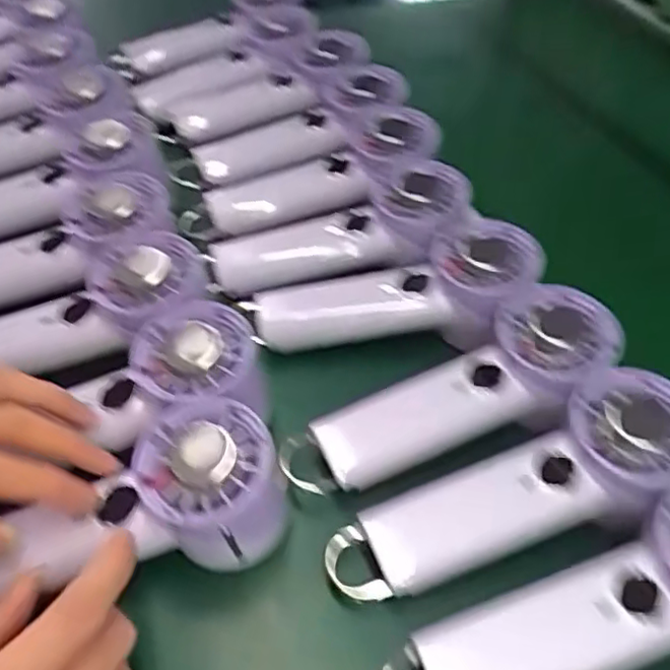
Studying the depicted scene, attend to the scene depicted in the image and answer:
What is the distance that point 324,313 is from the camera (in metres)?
0.42

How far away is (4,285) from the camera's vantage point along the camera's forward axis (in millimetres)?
409

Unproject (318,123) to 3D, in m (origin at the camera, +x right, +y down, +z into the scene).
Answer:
(-0.013, -0.165, 0.516)

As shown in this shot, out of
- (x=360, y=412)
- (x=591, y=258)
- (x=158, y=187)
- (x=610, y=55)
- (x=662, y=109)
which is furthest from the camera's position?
(x=591, y=258)

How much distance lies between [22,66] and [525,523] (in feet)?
1.67

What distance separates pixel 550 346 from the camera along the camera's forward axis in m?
0.35

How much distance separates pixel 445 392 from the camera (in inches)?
14.22

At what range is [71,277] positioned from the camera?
0.40 m

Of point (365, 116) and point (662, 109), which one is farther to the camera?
point (662, 109)

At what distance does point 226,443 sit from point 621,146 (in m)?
0.60

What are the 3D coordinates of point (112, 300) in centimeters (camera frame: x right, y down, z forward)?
(-12.5, -1.9, 37.3)

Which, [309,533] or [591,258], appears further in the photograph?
[591,258]

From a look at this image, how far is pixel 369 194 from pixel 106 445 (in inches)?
9.25

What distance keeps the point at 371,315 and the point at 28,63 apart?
1.180 ft

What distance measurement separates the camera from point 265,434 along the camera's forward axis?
0.30 m

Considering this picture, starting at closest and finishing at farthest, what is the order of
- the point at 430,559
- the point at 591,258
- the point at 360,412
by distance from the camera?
the point at 430,559 → the point at 360,412 → the point at 591,258

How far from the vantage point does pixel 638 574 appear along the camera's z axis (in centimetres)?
29.5

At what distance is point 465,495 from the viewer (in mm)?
331

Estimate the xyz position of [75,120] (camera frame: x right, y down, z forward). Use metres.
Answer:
(-0.191, -0.158, 0.487)

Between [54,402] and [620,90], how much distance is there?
0.53m

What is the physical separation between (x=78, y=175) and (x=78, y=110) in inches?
2.89

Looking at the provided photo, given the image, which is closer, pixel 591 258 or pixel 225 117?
pixel 225 117

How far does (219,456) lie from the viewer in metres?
0.30
